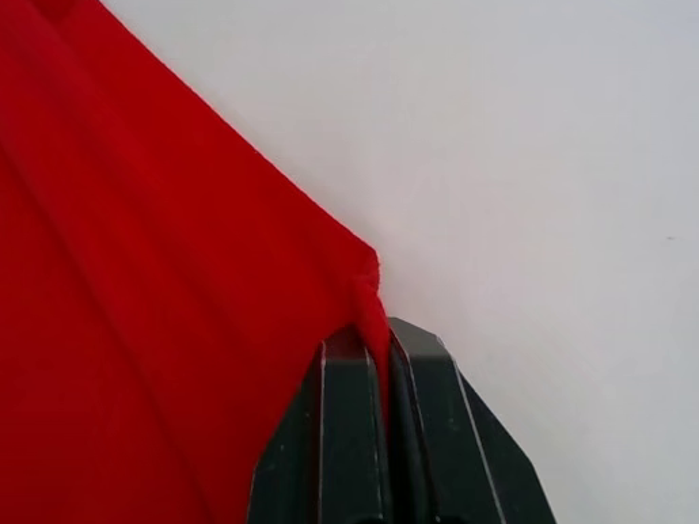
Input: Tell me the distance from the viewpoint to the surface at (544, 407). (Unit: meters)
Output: 0.100 meters
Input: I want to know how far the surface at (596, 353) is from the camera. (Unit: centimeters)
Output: 10.2 centimeters
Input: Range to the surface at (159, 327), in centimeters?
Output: 10.4 centimeters
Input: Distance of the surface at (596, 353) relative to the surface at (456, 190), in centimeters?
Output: 4.5 centimeters
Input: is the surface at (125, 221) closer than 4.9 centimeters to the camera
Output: No
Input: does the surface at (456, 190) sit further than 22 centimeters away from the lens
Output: No
